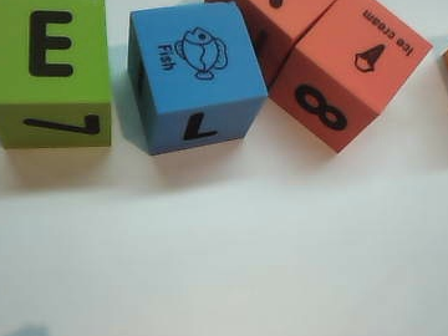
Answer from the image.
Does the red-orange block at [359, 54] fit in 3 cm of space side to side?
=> no
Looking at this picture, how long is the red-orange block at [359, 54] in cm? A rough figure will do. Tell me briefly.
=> Measured end to end, the red-orange block at [359, 54] is approximately 7 cm.
